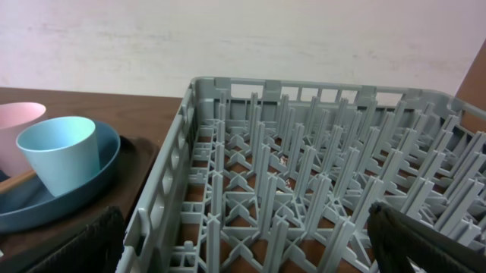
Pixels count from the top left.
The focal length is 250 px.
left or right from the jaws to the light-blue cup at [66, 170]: left
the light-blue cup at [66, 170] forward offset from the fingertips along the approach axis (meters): 0.16
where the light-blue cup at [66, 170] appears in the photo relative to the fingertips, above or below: above
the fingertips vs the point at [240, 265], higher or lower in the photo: higher
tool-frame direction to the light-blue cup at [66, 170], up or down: down
